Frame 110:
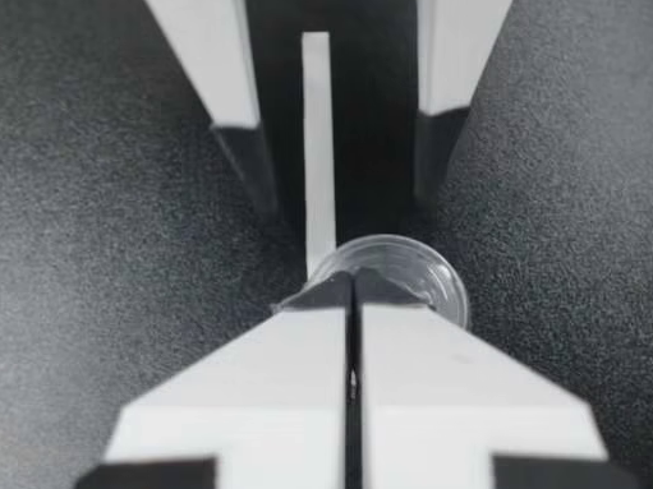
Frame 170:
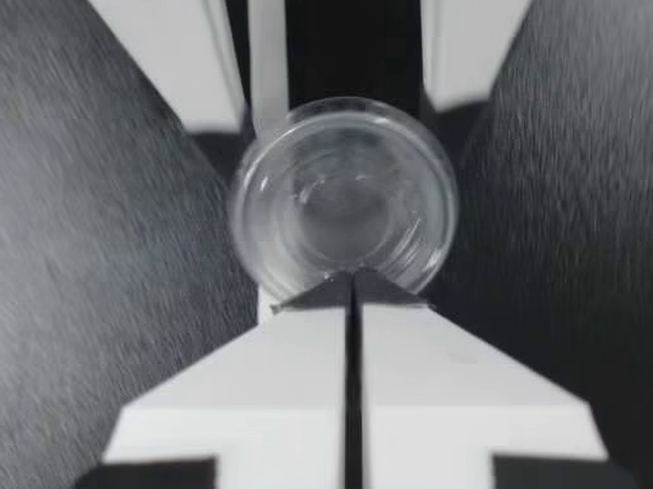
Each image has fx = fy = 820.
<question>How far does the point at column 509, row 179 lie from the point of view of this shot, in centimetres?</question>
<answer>19.0cm</answer>
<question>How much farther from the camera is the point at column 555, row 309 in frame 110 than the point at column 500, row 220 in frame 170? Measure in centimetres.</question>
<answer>4.4cm</answer>
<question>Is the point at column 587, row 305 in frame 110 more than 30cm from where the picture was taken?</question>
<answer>No</answer>
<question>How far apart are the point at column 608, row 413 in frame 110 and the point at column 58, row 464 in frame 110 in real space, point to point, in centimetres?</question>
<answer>15.3cm</answer>
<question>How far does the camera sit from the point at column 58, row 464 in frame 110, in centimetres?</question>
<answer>22.4cm</answer>
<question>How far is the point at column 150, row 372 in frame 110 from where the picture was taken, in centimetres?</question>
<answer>23.2cm</answer>
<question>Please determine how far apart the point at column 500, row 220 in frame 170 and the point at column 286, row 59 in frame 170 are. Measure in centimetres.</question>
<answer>6.4cm</answer>
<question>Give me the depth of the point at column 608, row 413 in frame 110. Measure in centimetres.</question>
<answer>22.2cm</answer>
